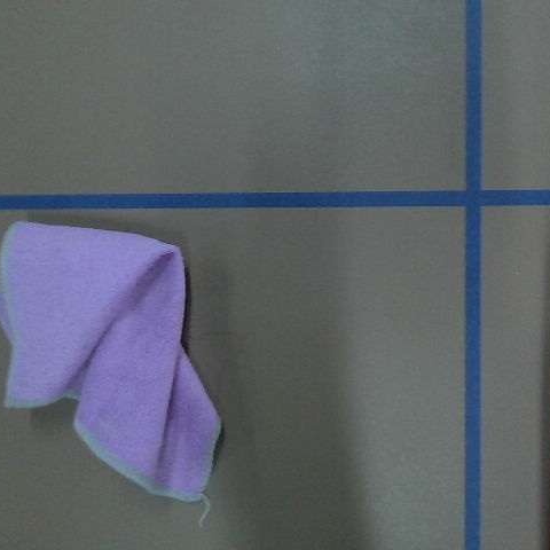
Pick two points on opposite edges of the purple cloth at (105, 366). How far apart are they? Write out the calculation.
True size ≈ 13.8 cm
Opposite edges: (96, 452), (120, 233)
Size in the image = √((120 − 96)² + (452 − 233)²) = 220 px
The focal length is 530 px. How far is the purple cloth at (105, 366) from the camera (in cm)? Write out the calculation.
Distance from the camera = focal length × true size / size in the image = 530 × 13.8 / 220 = 33.2 cm
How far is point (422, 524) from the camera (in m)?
0.351
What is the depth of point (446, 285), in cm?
34.8
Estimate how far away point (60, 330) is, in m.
0.341
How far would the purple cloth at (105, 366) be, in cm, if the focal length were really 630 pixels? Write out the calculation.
Distance from the camera = focal length × true size / size in the image = 630 × 13.8 / 220 = 39.5 cm
